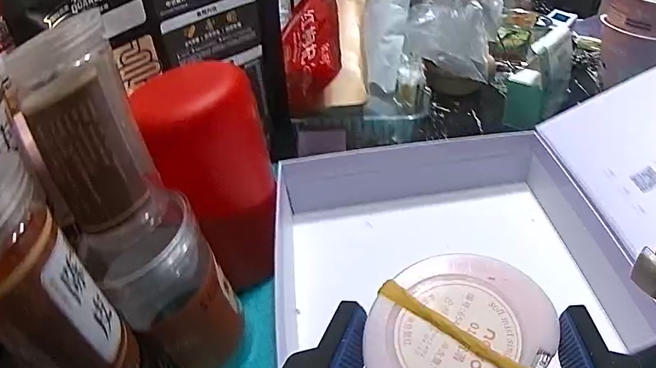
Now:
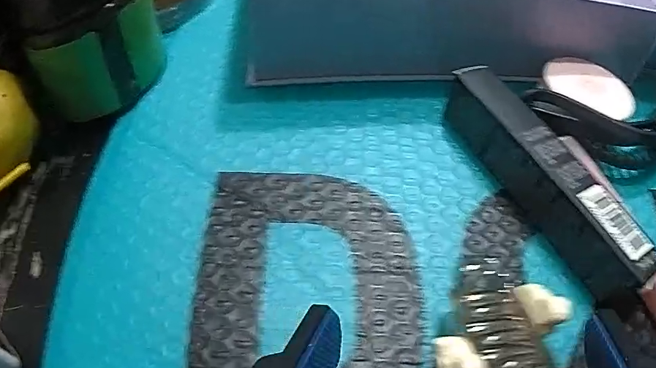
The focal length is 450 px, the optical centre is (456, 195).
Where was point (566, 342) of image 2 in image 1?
out of view
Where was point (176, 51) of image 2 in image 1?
out of view
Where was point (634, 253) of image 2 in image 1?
out of view
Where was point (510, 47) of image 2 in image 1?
out of view
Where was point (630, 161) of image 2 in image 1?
out of view
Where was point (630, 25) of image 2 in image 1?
[638, 356]
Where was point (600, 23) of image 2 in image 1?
out of view
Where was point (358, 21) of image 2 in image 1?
out of view
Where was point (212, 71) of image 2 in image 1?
out of view
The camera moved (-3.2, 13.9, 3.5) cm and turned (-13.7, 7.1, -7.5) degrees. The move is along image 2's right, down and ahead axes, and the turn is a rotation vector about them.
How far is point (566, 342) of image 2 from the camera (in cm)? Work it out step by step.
In image 1: out of view, so can't triangulate
Depth by eye ~ 15.3 cm
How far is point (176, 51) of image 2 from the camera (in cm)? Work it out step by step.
In image 1: out of view, so can't triangulate
Depth by eye ~ 19.7 cm
